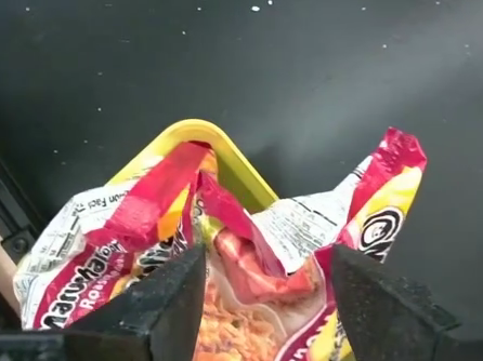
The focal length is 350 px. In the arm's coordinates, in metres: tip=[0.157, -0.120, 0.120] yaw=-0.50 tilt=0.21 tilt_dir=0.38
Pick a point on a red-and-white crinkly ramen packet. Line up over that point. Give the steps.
Red-and-white crinkly ramen packet: at (322, 234)
Spot straight below the gripper: (264, 251)
Gap right in the image ≈ 0.019 m
Gap up in the image ≈ 0.005 m
Image right, in the arm's axes = (cos(yaw), sin(yaw)) = (cos(-0.50), sin(-0.50)) = (0.878, -0.479)
Image up, in the arm's axes = (-sin(yaw), cos(yaw)) = (0.479, 0.878)
Move = gap right × image right + gap up × image up = 0.019 × (0.878, -0.479) + 0.005 × (0.479, 0.878) = (0.019, -0.005) m
Goal = tip + move = (0.157, -0.120) + (0.019, -0.005) = (0.176, -0.125) m
Length of the move = √(0.019² + (-0.005)²) = 0.01965 m
Lined up to begin with (within 0.02 m)? 0.01965 < 0.02, so yes
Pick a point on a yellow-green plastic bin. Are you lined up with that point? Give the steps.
Yellow-green plastic bin: at (233, 163)
Spot straight below the gripper: (264, 251)
Gap right in the image ≈ -0.004 m
Gap up in the image ≈ 0.024 m
Image right, in the arm's axes = (cos(yaw), sin(yaw)) = (cos(-0.50), sin(-0.50)) = (0.878, -0.479)
Image up, in the arm's axes = (-sin(yaw), cos(yaw)) = (0.479, 0.878)
Move = gap right × image right + gap up × image up = -0.004 × (0.878, -0.479) + 0.024 × (0.479, 0.878) = (0.008, 0.023) m
Goal = tip + move = (0.157, -0.120) + (0.008, 0.023) = (0.165, -0.097) m
Length of the move = √(0.008² + 0.023²) = 0.024 m
Lined up (within 0.02 m)? 0.024 ≥ 0.02, so no
